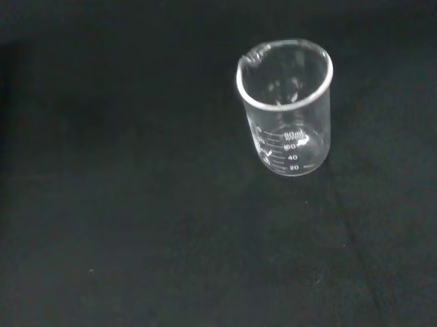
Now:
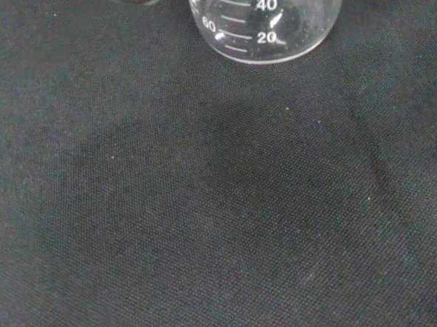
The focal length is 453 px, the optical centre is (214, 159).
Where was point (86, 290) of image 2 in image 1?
[220, 289]
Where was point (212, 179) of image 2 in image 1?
[272, 237]
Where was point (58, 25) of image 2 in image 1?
[189, 157]
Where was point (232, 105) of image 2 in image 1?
[279, 199]
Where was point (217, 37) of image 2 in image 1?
[270, 165]
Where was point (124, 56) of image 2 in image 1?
[224, 174]
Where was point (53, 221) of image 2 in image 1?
[201, 258]
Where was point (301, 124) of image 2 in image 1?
[313, 209]
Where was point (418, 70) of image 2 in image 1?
[370, 179]
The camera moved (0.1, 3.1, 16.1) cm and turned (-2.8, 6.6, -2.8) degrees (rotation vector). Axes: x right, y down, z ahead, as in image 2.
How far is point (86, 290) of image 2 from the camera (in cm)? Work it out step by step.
In image 1: (220, 289)
Lens distortion: small
With the camera's turn undone = (220, 289) rotated by (2.8, -6.6, 2.8) degrees = (162, 265)
Parallax in x = 162 − 86 = 76 px
Pixels from centre = 162 − 214 = -52 px
Depth = (focal length × move right − pixels from centre × move ahead) ÷ parallax = (453 × 0.1 − (-52) × 16.1) ÷ 76 = (45.3 − (-837.2)) ÷ 76 = 882.5 ÷ 76 = 11.6 cm
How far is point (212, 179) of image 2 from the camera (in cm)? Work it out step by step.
In image 1: (272, 237)
Lens distortion: small
With the camera's turn undone = (272, 237) rotated by (2.8, -6.6, 2.8) degrees = (216, 215)
Parallax in y = 215 − 179 = 36 px
Pixels from centre = 215 − 159 = 56 px
Depth = (focal length × move down − pixels from centre × move ahead) ÷ parallax = (453 × 3.1 − 56 × 16.1) ÷ 36 = (1404.3 − 901.6) ÷ 36 = 502.7 ÷ 36 = 14.0 cm
